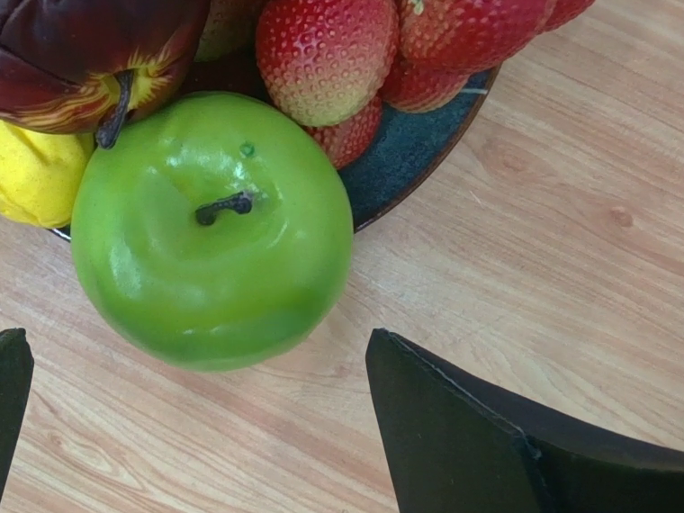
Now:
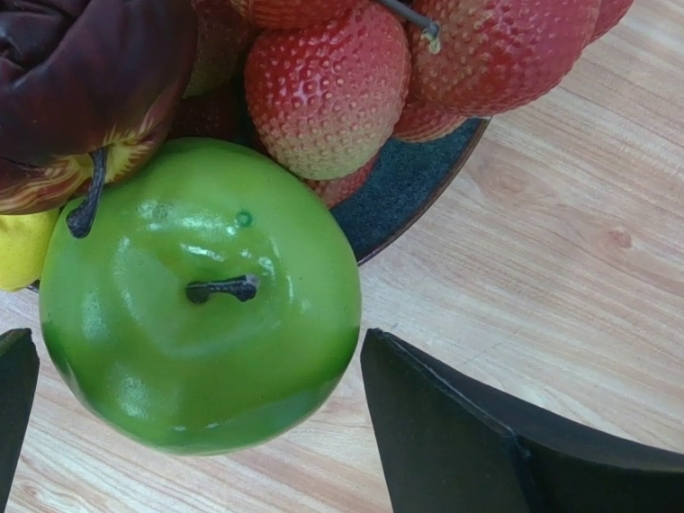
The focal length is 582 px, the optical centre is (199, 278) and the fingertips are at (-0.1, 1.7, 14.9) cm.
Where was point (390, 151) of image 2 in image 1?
[394, 124]
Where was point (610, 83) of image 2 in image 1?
[608, 70]
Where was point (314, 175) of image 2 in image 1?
[312, 121]
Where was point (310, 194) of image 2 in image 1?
[308, 139]
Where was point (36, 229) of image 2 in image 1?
[72, 166]
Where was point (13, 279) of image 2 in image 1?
[50, 213]
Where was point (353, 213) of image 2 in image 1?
[359, 180]
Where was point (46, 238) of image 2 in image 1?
[80, 174]
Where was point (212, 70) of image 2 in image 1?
[229, 35]
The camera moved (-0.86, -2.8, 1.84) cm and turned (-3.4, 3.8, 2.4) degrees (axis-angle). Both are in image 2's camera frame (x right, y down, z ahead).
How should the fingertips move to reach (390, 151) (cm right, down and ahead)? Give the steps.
Match in image 1: (394, 124)
Lens distortion: small
Corrected for the turn = (394, 124) rotated by (3.4, -3.8, -2.4) degrees = (348, 83)
Shift in y = 83 - 151 = -68 px
Pixels from centre = 83 - 278 = -195 px
Depth = (focal length * move down - pixels from centre * move ahead) / shift = (582 * (-2.8) - (-195) * 1.84) / (-68) = (-1629.6 - (-358.8)) / (-68) = -1270.8 / (-68) = 18.7 cm
Right of the camera = (x - centre x) * depth / focal length = (390 - 199) * 18.7 / 582 = 6.1 cm
Down from the camera = (y - centre y) * depth / focal length = (151 - 278) * 18.7 / 582 = -4.1 cm
From the fingertips = (right, down, depth) - fingertips = (6.1, -4.1, 18.7) - (-0.1, 1.7, 14.9) = (6.2, -5.8, 3.8) cm
Between the fingers? no
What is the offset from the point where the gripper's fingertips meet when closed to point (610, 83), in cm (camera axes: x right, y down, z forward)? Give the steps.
Match in image 1: (608, 70)
Lens distortion: small
Corrected for the turn = (608, 70) rotated by (3.4, -3.8, -2.4) degrees = (552, 24)
Shift in y = 24 - 83 = -59 px
Pixels from centre = 24 - 278 = -254 px
Depth = (focal length * move down - pixels from centre * move ahead) / shift = (582 * (-2.8) - (-254) * 1.84) / (-59) = (-1629.6 - (-467.36)) / (-59) = -1162.24 / (-59) = 19.7 cm
Right of the camera ≈ 14.1 cm
Down from the camera ≈ -6.7 cm
From the fingertips = (right, down, depth) - fingertips = (14.1, -6.7, 19.7) - (-0.1, 1.7, 14.9) = (14.2, -8.4, 4.8) cm
Between the fingers? no
